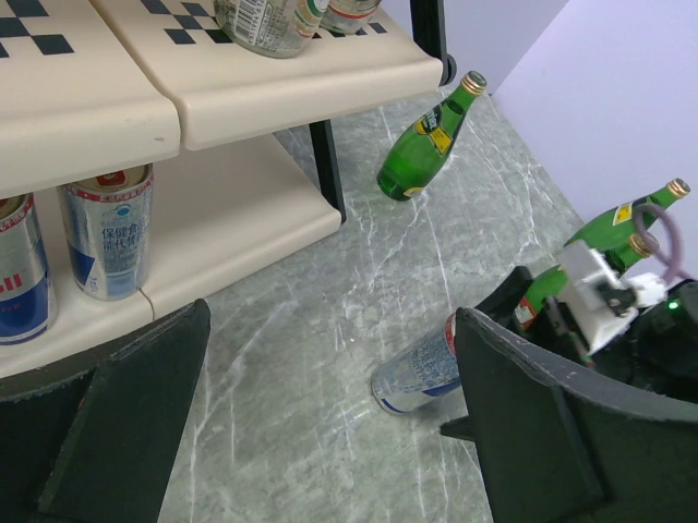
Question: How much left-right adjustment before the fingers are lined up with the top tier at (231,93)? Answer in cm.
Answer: Left: 5 cm.

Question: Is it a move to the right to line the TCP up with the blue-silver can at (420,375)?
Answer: Yes.

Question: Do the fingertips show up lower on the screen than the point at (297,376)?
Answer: No.

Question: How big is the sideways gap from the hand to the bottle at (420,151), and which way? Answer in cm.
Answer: Right: 9 cm.

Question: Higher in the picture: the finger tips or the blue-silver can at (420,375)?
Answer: The finger tips.

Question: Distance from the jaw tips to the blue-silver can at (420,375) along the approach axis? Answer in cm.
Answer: 8 cm.

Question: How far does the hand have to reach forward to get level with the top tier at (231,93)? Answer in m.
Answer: 0.12 m.

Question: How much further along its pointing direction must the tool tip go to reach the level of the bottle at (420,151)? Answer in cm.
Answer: 36 cm.

